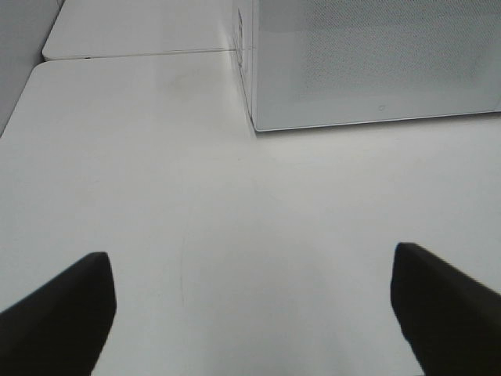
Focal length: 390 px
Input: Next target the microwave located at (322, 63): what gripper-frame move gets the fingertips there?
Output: 94 millimetres right; 29 millimetres up; 375 millimetres forward.
